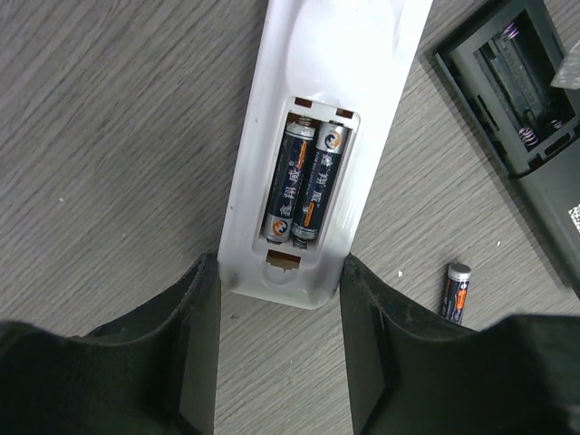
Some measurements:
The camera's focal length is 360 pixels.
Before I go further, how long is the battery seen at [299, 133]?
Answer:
4.6cm
